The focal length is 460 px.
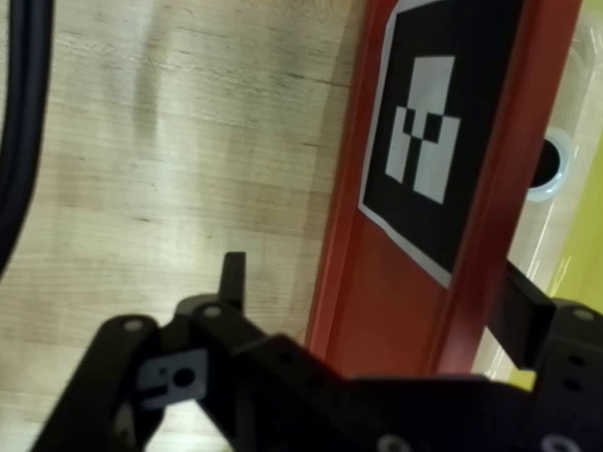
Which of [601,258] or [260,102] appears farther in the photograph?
[601,258]

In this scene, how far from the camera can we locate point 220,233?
0.776 feet

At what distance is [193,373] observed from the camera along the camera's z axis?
11.4 centimetres

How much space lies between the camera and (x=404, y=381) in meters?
0.10

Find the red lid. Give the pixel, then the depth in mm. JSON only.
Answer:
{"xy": [393, 321], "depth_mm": 171}

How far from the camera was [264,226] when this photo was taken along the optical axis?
0.784 feet

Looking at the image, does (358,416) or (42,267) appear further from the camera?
(42,267)

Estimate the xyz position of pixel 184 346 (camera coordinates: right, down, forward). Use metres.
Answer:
(-0.029, 0.029, 0.111)

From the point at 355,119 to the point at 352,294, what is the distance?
0.08 metres

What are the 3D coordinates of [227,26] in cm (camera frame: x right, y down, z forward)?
(-3.4, -9.1, 20.8)

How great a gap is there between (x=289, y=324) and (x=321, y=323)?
0.02 meters

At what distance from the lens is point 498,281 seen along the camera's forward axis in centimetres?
12.7

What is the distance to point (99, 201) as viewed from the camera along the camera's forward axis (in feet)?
0.73

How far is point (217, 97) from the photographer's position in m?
0.22

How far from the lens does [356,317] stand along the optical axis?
211mm

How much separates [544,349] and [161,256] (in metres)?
0.18

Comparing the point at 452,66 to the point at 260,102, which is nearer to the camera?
the point at 452,66

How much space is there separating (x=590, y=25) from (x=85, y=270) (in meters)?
0.28
